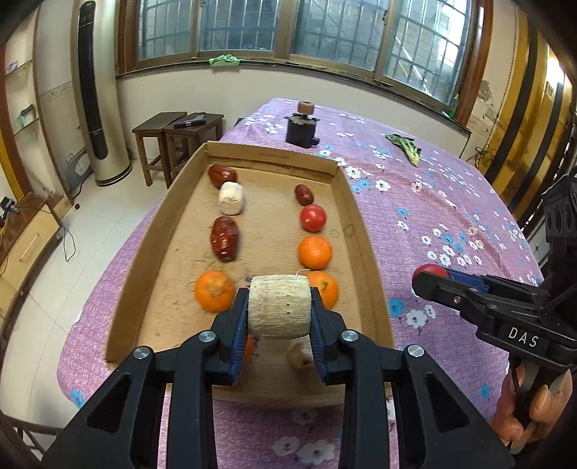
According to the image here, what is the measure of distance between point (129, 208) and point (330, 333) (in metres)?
1.611

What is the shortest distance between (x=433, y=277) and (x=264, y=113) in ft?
1.851

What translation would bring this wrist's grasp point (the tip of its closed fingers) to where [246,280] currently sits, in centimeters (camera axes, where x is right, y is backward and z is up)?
(-2.8, -6.4, -0.5)

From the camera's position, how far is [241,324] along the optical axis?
3.48 inches

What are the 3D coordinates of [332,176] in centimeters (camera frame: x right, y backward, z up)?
(8.4, -32.6, 9.3)

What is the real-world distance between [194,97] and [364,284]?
1.633m

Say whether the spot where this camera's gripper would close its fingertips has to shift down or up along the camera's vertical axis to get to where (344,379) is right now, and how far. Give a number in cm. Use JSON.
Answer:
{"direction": "down", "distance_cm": 1.7}

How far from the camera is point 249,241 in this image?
226mm

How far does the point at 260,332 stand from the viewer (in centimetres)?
10.0

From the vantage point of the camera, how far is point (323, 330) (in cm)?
8.3

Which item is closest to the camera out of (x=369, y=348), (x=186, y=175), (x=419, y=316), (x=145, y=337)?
(x=369, y=348)

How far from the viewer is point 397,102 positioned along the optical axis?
41.84 inches

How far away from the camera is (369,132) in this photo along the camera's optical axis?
571 mm

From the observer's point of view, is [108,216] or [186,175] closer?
[186,175]

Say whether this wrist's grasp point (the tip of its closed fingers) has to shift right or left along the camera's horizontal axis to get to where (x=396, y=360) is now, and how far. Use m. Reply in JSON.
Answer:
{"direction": "right", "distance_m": 0.045}

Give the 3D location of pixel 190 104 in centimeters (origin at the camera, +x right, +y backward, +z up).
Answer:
(-63.1, -131.1, 95.7)

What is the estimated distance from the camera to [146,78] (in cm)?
115.6

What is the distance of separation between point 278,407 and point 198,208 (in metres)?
0.218

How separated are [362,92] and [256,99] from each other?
67.8cm

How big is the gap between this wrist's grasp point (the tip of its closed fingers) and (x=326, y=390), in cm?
9.4

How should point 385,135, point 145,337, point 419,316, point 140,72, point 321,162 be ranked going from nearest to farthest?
point 145,337, point 419,316, point 321,162, point 385,135, point 140,72

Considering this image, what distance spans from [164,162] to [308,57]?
46.59 inches

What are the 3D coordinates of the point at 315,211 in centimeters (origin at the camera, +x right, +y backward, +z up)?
(4.1, -23.9, 2.8)

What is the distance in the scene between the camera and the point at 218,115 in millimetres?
1323

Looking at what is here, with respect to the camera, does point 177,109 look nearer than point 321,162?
No

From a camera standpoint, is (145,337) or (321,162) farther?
(321,162)

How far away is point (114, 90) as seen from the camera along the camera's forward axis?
1.066m
